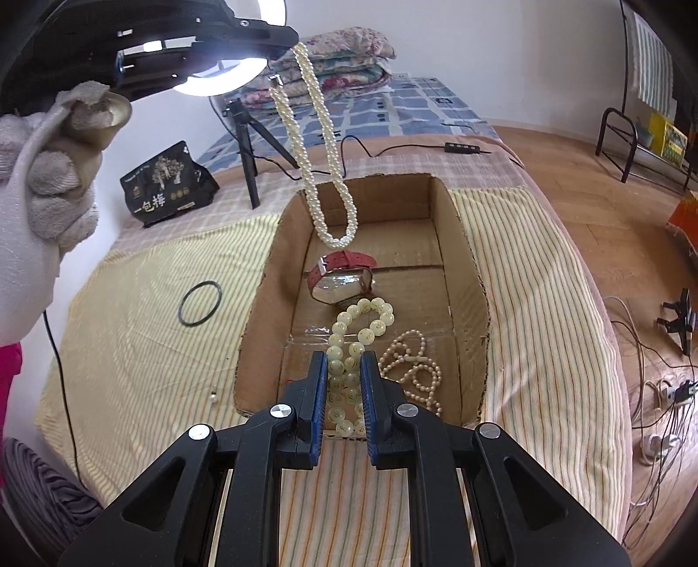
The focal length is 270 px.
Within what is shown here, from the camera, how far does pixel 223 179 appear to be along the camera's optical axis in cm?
55.8

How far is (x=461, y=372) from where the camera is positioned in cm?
19.2

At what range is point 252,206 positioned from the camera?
0.44 m

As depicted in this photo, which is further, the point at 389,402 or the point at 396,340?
the point at 396,340

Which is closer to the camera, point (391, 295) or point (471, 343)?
point (471, 343)

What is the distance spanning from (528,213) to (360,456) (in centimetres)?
34.3

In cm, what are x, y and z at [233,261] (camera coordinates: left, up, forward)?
(15.2, 3.9, 34.7)

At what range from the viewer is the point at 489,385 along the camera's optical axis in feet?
0.62

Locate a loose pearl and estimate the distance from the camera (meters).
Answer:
[214, 397], 0.228 meters

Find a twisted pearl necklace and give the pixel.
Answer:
[331, 148]

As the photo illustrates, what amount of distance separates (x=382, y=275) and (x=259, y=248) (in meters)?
0.18

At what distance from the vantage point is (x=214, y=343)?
0.27 m

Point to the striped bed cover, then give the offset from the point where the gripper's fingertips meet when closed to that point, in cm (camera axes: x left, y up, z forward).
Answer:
(144,305), offset (31.6, 1.2, 21.1)

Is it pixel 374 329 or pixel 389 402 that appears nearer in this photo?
pixel 389 402

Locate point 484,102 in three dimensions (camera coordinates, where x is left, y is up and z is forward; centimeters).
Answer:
(-83.2, 111.5, 114.1)

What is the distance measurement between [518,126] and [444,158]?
1445 millimetres

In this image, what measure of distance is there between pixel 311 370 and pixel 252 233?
1.048 ft

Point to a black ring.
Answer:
[201, 303]

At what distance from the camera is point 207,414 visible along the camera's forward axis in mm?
221

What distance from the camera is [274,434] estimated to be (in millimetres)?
66

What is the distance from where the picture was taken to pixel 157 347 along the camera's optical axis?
284 mm

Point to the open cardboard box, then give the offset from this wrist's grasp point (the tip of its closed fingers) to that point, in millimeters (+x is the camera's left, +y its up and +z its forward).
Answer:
(473, 279), offset (-97, 44, 56)

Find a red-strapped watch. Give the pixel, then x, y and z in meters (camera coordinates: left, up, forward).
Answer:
(343,279), at (0.001, 0.009, 0.236)
